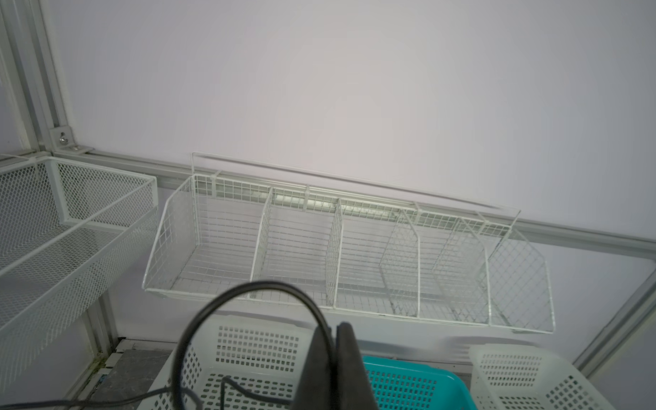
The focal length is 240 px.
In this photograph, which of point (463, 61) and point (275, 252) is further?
point (275, 252)

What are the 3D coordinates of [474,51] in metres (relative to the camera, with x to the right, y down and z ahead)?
(0.209, -0.205, 0.343)

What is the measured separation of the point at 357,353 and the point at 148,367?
610mm

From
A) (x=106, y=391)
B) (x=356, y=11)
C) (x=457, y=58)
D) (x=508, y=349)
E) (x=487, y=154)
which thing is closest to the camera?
(x=356, y=11)

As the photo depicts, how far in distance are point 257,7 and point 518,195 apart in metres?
0.511

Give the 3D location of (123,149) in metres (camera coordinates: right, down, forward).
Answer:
(-0.321, -0.082, 0.378)

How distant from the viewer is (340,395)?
64 millimetres

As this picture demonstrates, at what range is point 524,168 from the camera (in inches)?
16.55

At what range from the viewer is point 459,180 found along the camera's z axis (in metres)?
0.423

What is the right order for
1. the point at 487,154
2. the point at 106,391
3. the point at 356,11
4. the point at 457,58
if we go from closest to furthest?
the point at 356,11
the point at 457,58
the point at 487,154
the point at 106,391

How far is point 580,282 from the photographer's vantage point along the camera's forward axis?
0.550m

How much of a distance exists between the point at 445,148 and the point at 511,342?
21.79 inches

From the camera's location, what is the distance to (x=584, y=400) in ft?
1.683

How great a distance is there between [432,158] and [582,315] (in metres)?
0.589

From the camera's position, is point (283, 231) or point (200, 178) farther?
point (283, 231)

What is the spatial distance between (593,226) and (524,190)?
19.2 centimetres

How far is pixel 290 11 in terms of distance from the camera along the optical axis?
31.5cm

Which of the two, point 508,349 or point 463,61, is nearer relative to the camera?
point 463,61

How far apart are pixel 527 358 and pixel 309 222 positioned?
60.6cm

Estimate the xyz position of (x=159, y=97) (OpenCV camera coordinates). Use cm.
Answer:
(-24.5, -14.7, 35.0)

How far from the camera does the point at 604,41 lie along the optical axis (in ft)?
1.136

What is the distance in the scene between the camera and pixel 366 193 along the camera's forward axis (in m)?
0.426

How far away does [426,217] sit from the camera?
430mm
